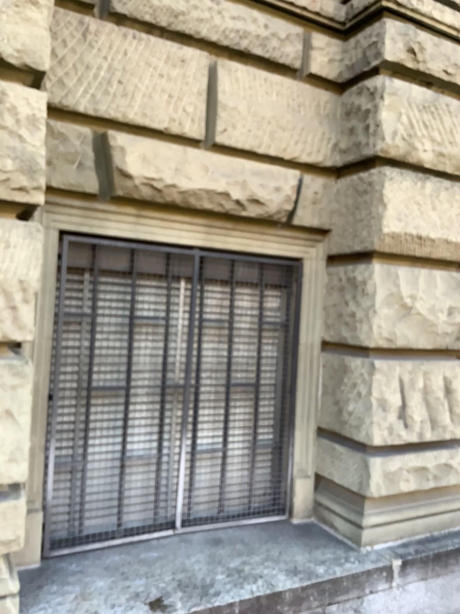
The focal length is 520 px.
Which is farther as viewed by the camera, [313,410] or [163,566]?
[313,410]

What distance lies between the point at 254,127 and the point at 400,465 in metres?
1.99

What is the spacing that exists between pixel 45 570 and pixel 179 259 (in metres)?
1.61

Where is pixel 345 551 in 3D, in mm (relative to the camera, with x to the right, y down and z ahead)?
(591, 1280, 2637)

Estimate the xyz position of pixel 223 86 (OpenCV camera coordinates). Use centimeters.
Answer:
(-3, -112, 271)

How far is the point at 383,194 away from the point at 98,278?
5.06 feet

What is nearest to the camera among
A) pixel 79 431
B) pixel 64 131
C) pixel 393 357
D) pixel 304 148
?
pixel 64 131

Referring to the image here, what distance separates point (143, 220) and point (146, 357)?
735 mm

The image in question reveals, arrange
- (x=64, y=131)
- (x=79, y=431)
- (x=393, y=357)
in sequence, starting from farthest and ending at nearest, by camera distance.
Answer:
(x=393, y=357) → (x=79, y=431) → (x=64, y=131)

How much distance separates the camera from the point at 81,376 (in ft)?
8.49

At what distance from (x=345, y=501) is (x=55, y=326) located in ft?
5.88

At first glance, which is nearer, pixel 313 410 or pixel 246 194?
pixel 246 194

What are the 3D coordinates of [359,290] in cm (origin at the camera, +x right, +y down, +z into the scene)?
(72, -6, 286)

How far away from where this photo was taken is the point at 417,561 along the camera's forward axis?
8.94 feet

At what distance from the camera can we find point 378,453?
8.99 feet

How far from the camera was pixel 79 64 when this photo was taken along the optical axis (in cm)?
235

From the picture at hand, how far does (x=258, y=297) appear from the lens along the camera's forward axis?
3092mm

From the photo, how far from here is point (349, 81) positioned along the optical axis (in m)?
2.96

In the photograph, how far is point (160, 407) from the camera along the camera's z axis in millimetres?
2848

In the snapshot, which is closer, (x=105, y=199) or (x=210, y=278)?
(x=105, y=199)

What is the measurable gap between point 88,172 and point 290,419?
6.09 feet

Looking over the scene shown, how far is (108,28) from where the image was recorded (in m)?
2.41

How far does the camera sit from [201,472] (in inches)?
117
